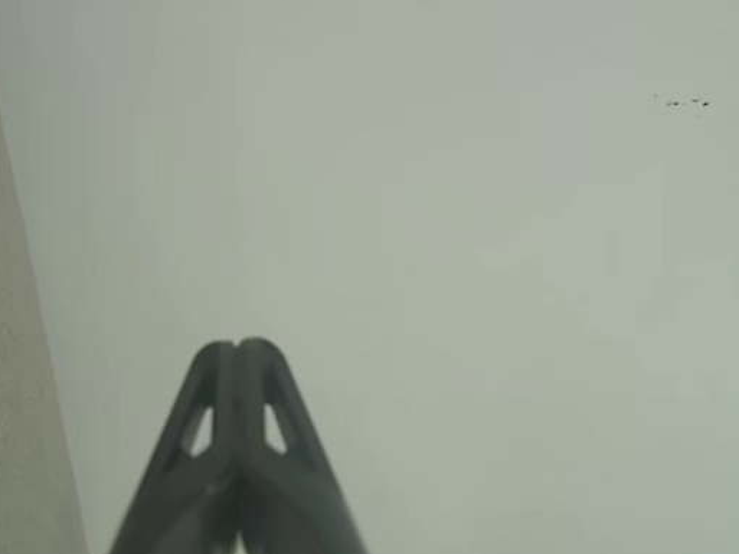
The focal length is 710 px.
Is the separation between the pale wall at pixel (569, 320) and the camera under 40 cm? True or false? False
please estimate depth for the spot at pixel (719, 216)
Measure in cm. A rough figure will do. It's about 69 cm away.
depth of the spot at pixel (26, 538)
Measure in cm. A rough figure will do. 36 cm.
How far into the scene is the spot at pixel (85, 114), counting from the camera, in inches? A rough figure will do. It's 22 in away.
